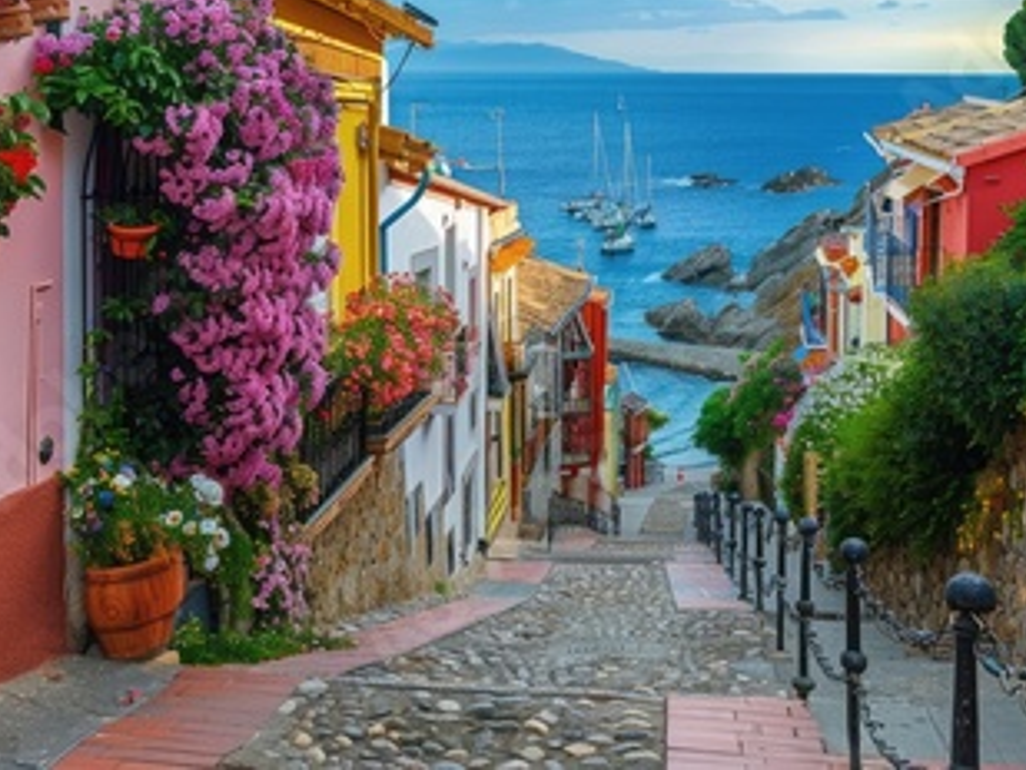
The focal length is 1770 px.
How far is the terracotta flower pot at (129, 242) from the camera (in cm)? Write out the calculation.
Endpoints: (107, 230), (158, 230)
Real size ≈ 23.9 cm
Apparent size = 158 − 107 = 51 px
Depth = focal length × real size / apparent size = 1770 × 23.9 / 51 = 829.5 cm
